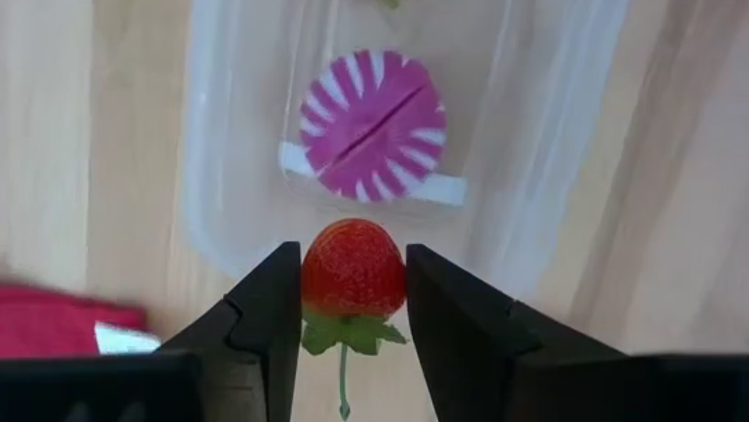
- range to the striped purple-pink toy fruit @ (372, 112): 14.5 cm
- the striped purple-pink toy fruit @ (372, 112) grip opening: 5.0 cm
